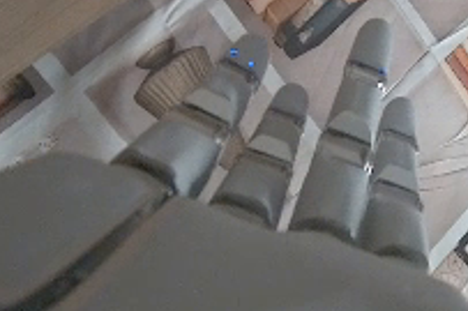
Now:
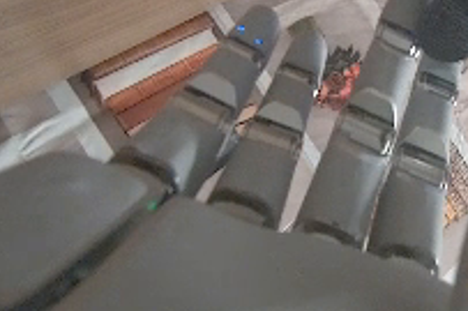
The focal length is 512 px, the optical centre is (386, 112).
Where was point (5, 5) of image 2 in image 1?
out of view
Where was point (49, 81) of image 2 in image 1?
out of view
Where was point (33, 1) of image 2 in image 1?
out of view
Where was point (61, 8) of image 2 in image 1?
out of view
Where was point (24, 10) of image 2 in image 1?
out of view
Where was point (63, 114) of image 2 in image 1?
out of view
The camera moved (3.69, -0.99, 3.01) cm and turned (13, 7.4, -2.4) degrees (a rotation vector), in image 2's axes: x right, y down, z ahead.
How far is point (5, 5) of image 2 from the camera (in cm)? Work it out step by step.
In image 1: out of view, so can't triangulate
Depth ≈ 31.4 cm
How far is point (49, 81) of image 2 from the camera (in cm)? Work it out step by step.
In image 1: out of view, so can't triangulate
Depth ≈ 43.7 cm
